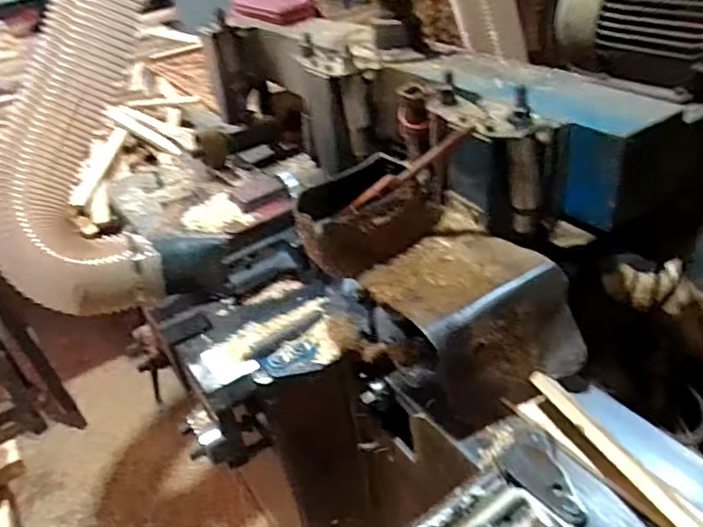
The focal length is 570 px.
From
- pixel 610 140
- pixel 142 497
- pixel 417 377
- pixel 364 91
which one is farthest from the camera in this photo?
pixel 142 497

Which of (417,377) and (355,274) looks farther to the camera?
(417,377)

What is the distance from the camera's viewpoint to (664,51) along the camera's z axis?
818 millimetres

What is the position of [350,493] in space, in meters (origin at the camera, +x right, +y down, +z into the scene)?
(-0.003, 0.448, 1.113)

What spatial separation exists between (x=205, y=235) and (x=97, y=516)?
1.067 metres

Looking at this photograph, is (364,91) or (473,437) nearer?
(473,437)

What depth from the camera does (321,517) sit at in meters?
1.067

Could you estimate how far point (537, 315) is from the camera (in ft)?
2.410

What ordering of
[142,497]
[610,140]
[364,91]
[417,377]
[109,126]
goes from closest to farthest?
[610,140] < [417,377] < [364,91] < [142,497] < [109,126]

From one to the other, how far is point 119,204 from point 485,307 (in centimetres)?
103.8

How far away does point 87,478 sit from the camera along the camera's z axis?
178.2 cm

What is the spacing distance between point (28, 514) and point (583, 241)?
1.712 meters

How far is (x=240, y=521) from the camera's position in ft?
5.092

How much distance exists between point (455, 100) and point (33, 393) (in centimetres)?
175.7

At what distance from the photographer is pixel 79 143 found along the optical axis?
0.972 meters

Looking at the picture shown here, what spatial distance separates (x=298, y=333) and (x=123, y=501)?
1036 mm

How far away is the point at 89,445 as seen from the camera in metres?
1.837

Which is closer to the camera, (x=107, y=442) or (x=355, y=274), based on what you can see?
(x=355, y=274)

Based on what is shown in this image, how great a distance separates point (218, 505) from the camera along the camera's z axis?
1602 millimetres

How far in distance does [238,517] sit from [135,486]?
0.327 metres

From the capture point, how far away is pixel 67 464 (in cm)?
179.6

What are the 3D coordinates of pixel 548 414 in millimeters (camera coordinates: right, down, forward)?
(261, 201, 759)

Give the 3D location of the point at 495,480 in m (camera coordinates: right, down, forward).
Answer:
(0.171, 0.258, 0.680)
